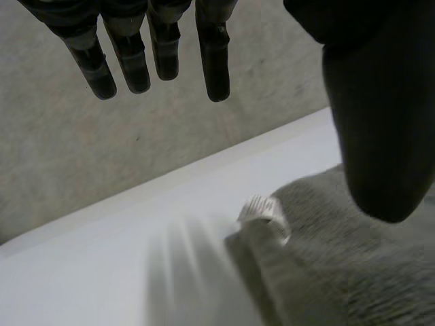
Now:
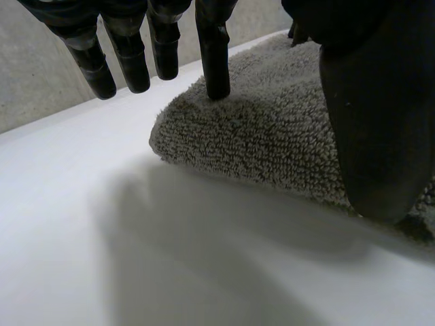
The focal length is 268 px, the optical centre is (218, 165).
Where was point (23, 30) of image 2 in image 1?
[190, 87]
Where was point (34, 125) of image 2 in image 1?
[191, 168]
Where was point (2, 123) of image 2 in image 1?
[165, 166]
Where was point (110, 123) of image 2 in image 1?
[267, 169]
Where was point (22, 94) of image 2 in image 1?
[182, 140]
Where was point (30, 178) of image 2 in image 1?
[205, 223]
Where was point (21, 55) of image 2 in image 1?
[186, 107]
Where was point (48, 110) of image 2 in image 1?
[200, 154]
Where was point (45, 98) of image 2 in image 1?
[199, 143]
